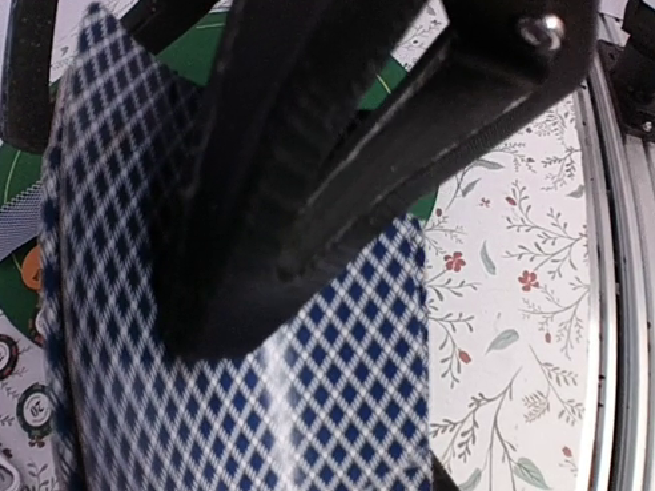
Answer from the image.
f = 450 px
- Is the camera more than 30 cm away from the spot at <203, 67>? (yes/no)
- yes
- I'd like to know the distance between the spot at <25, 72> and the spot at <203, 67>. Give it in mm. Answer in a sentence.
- The straight-line distance between the spot at <25, 72> and the spot at <203, 67> is 431 mm.
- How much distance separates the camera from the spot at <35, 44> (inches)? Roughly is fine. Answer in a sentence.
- Along the camera's viewing axis, the spot at <35, 44> is 3 in out.
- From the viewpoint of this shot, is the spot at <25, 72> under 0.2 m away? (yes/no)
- yes
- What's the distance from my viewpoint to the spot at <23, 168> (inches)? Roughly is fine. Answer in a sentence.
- The depth of the spot at <23, 168> is 16 in.
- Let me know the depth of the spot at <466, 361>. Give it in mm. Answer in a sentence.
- The distance from the camera to the spot at <466, 361> is 304 mm.
